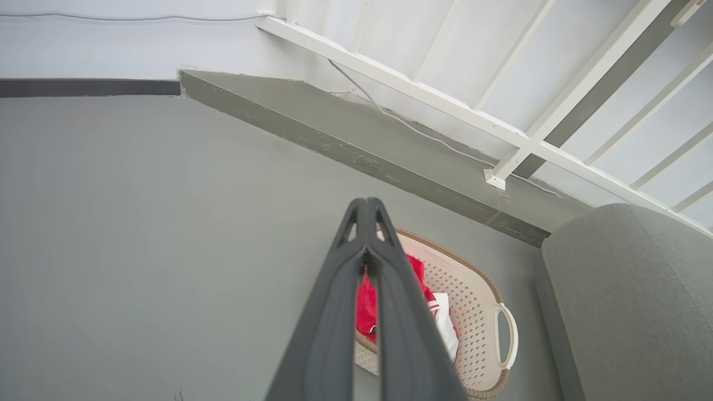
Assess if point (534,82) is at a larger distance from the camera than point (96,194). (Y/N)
Y
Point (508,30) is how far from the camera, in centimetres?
Somewhere near 67.6cm.
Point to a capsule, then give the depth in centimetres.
I can't see the capsule here.
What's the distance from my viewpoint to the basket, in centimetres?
Close to 50.8cm.
